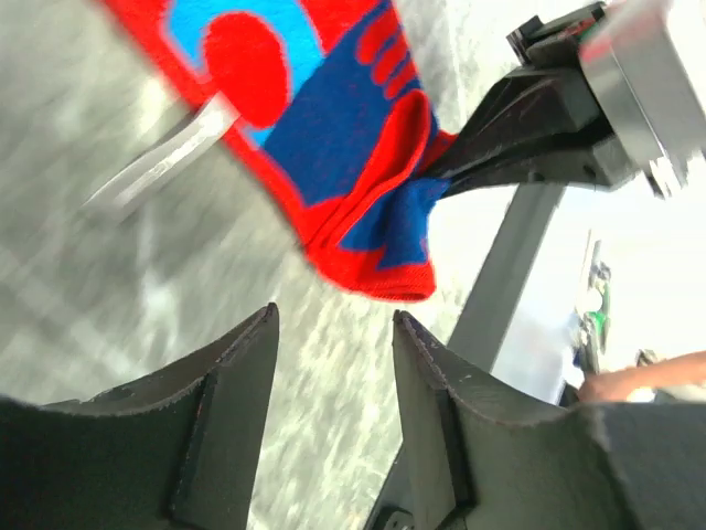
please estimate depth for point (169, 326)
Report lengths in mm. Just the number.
177
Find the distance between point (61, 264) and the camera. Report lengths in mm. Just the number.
142
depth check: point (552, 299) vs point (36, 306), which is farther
point (552, 299)
